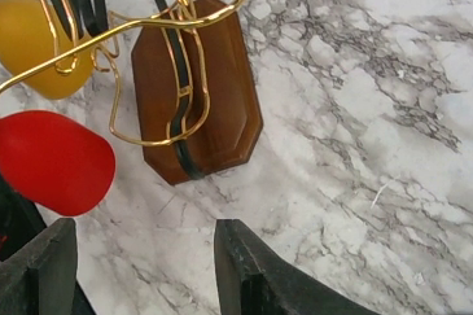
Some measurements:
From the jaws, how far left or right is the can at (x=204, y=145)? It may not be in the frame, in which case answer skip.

skip

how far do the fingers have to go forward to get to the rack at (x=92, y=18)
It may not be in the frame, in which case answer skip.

Something like 24.1 centimeters.

